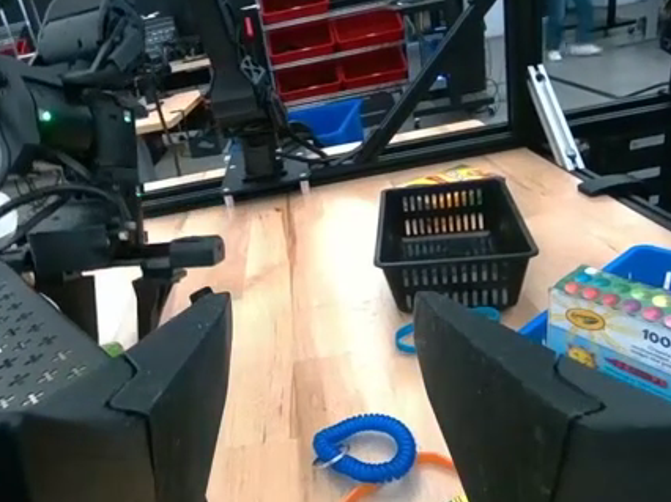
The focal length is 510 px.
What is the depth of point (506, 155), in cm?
68.5
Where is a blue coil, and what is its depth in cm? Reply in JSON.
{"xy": [386, 471], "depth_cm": 26.3}
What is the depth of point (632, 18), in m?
4.795
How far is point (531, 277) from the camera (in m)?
0.415
